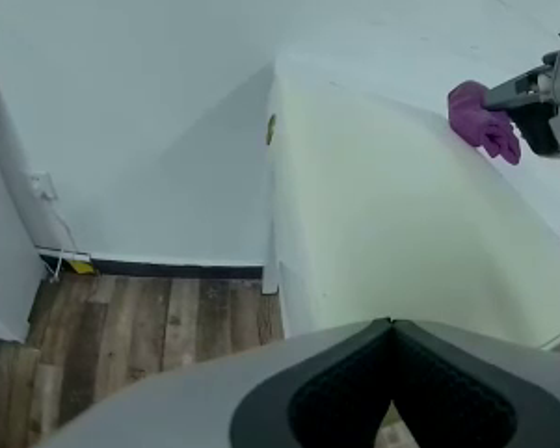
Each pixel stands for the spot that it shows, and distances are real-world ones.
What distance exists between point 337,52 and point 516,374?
2.074 ft

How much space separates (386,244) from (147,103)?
0.648 m

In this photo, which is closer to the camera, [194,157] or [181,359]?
[194,157]

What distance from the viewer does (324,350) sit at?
0.308 feet

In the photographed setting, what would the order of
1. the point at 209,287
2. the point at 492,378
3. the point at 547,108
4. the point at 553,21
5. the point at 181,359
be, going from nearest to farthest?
the point at 492,378
the point at 547,108
the point at 553,21
the point at 181,359
the point at 209,287

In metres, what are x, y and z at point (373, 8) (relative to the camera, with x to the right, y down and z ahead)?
(0.157, -0.443, 0.456)

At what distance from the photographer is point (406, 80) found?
568mm

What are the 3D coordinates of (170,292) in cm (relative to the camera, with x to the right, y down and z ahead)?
(-39.0, 24.0, 104.1)

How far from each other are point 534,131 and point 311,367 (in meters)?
0.372

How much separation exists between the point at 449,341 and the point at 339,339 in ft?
0.131

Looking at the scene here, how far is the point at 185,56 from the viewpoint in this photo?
0.547 m

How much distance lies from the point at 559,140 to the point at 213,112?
65.5cm

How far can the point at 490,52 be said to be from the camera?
48.4 centimetres

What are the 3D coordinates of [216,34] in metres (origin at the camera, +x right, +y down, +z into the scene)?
(-0.151, -0.366, 0.515)

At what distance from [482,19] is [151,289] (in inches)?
50.91

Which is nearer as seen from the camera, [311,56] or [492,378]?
[492,378]

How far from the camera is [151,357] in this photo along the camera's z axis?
885 mm

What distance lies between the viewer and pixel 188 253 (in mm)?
990

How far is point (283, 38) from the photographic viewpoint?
51.7cm

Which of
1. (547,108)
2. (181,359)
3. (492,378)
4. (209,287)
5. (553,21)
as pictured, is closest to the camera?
(492,378)

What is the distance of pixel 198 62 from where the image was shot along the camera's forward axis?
1.824 feet

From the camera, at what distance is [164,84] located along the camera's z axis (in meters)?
0.589

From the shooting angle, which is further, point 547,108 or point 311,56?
point 311,56
